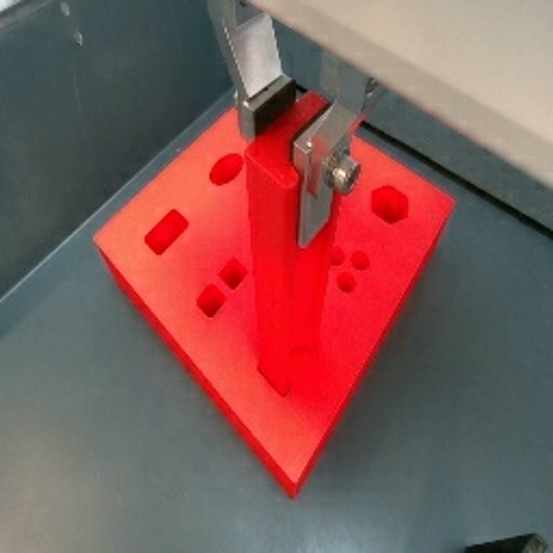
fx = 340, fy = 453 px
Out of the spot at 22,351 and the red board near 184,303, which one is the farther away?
The spot at 22,351.
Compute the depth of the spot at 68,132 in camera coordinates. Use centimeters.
33.4 centimeters.
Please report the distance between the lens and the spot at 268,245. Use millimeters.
145 millimeters.
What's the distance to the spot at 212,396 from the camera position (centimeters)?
25.5 centimeters.
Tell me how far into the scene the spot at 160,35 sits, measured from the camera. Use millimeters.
378 millimeters.
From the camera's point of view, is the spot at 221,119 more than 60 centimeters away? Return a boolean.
False
